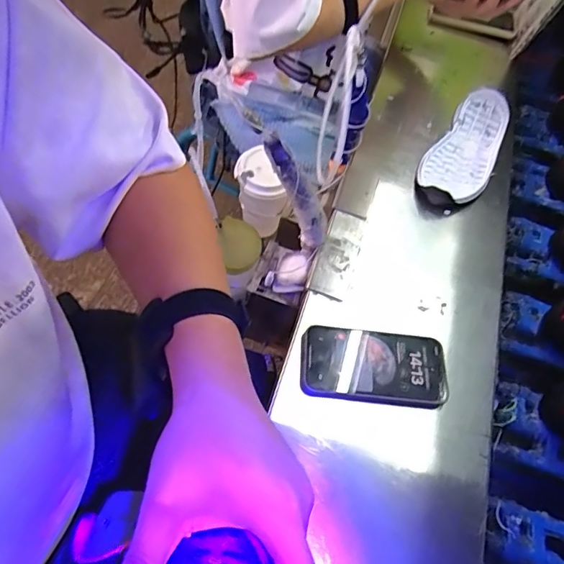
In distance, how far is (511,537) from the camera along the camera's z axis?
0.52 m

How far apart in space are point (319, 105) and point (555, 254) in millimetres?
468

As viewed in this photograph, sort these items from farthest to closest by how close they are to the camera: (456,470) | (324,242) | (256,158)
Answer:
(256,158) > (324,242) > (456,470)

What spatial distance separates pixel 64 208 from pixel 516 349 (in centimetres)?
59.0

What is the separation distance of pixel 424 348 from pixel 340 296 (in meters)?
0.12

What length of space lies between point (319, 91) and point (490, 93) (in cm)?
29.6

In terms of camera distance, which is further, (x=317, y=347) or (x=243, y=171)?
(x=243, y=171)

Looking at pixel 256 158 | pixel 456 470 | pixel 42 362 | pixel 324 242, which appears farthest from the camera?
pixel 256 158

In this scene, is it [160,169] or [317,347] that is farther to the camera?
[317,347]

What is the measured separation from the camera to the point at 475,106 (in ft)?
2.67

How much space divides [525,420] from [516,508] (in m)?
0.11

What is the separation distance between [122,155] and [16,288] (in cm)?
11.5

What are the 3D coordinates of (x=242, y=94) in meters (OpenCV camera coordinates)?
(-0.071, -0.332, 0.845)

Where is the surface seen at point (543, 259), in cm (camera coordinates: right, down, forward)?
(40.1, -3.5, 73.1)

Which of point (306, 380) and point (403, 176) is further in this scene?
point (403, 176)

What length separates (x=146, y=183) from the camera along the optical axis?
360 mm

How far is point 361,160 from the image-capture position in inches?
29.16

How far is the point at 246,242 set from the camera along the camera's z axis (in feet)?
2.07

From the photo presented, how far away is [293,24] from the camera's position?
609mm

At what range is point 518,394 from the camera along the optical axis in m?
0.60

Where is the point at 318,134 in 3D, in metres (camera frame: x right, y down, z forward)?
(0.067, -0.270, 0.874)

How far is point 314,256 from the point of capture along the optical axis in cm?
62.5

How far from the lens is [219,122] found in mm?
899
